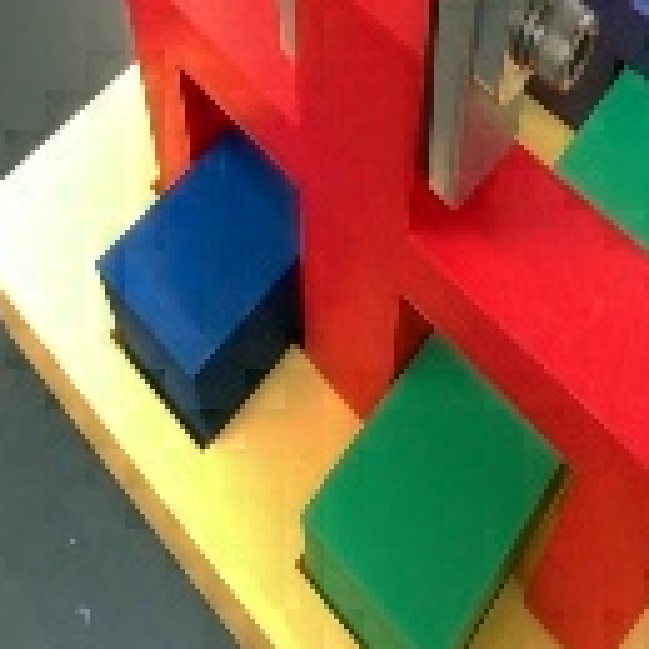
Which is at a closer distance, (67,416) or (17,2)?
(67,416)

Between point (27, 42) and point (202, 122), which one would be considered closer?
point (202, 122)

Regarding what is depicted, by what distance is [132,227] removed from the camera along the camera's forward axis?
0.200 m

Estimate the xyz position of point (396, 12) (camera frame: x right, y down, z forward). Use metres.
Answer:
(0.012, -0.037, 0.121)

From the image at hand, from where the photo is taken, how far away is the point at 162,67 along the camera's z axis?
192mm

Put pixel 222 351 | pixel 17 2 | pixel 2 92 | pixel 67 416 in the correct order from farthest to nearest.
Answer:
pixel 17 2
pixel 2 92
pixel 67 416
pixel 222 351

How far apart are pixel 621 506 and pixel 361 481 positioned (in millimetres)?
56

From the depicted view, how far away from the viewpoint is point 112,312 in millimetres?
209

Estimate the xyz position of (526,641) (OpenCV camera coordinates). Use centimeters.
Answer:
(4.7, 5.5, 18.2)

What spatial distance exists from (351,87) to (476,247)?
32 mm

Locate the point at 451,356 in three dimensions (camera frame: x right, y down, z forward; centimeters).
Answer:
(3.0, 0.5, 18.1)

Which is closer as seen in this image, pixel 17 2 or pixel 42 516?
pixel 42 516

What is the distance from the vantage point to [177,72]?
18.7 cm

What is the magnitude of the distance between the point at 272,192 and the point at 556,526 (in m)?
0.096

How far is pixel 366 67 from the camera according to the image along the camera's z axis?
0.421 ft

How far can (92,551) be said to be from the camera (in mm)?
251

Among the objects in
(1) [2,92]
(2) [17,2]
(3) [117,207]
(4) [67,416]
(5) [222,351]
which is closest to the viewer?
(5) [222,351]

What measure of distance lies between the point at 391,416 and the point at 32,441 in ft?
0.477

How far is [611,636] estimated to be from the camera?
15.9 centimetres

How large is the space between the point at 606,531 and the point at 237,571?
8.9 centimetres

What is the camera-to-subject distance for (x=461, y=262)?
140 mm

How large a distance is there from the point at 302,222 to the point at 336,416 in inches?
1.96

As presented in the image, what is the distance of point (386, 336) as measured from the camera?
171mm
